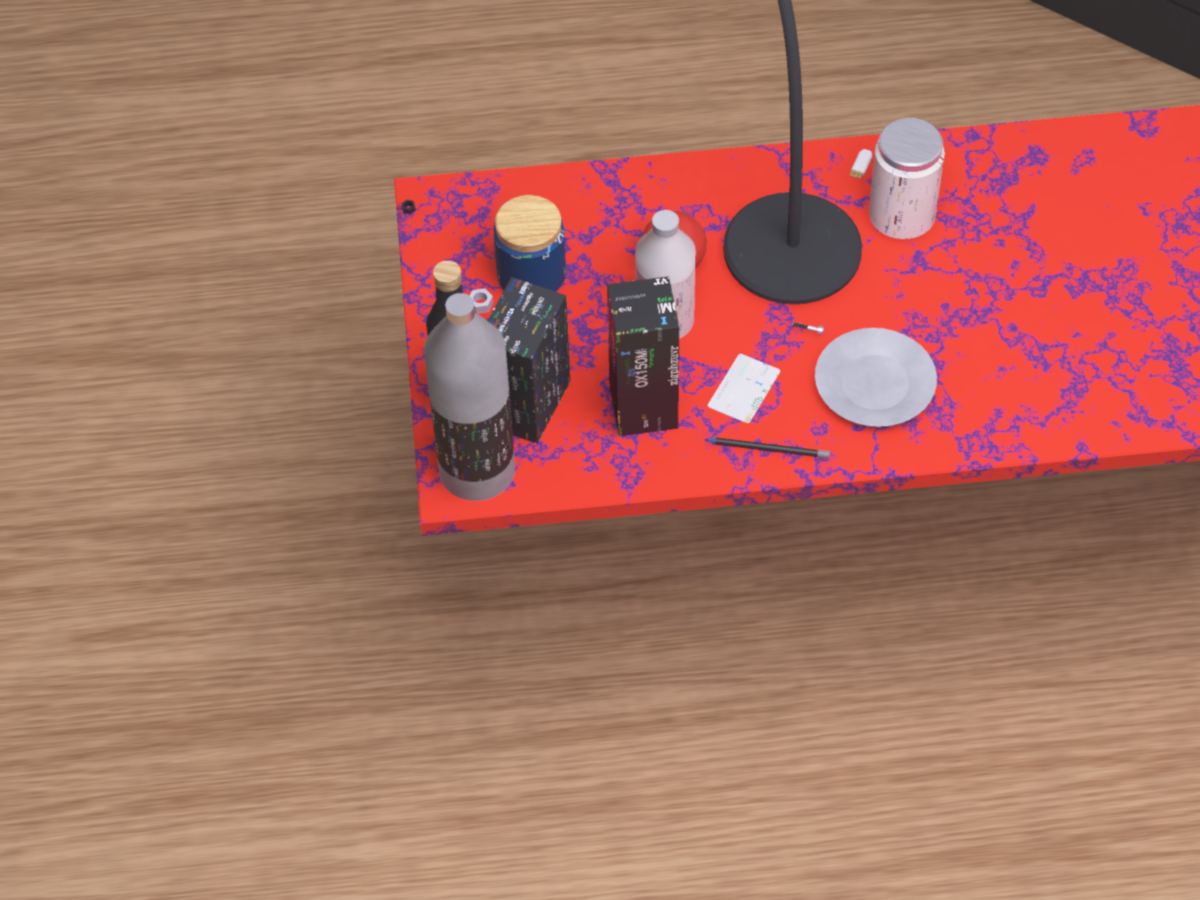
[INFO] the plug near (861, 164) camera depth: 318cm
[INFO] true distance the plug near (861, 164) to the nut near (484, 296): 50cm
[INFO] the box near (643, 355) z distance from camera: 284cm
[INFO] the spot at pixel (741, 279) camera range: 308cm
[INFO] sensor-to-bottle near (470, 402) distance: 276cm
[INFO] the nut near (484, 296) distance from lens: 308cm
